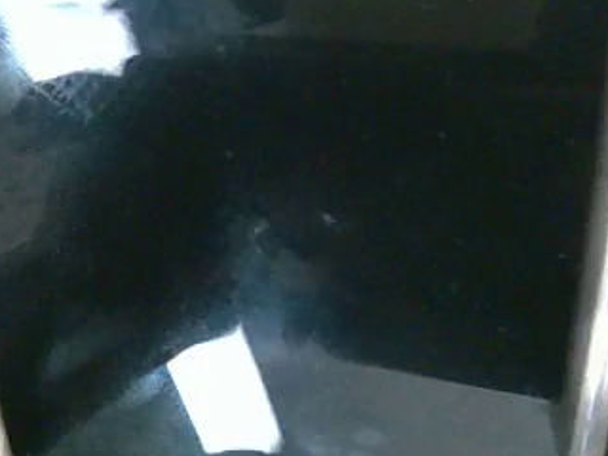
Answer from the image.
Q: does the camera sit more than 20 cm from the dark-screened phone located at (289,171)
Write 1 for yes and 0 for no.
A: 0
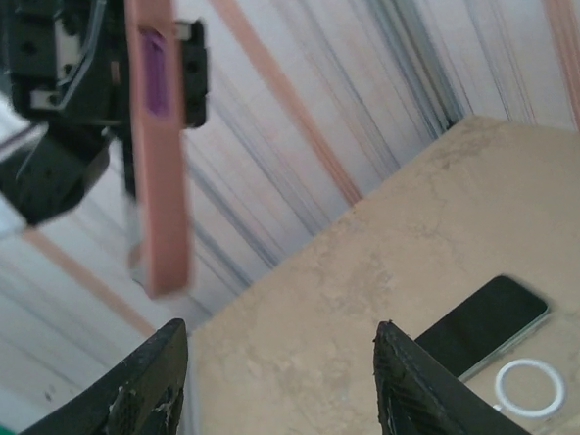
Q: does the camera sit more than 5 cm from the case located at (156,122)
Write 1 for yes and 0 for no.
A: 1
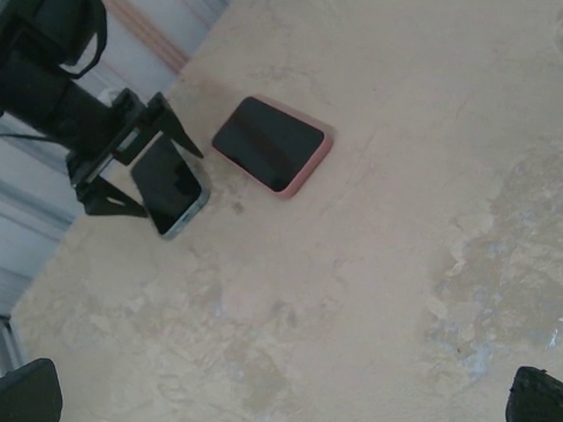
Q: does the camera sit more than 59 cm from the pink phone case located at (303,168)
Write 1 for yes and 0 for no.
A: 0
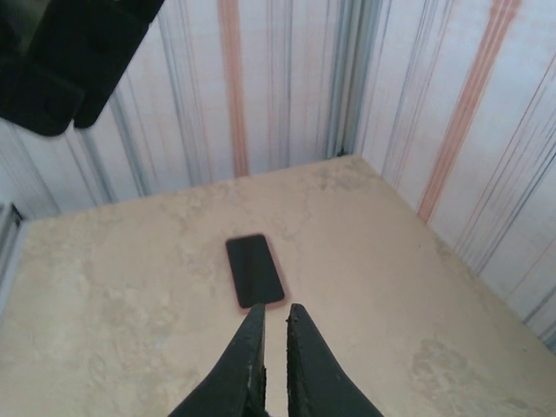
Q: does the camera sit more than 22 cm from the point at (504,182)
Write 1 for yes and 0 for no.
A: 1
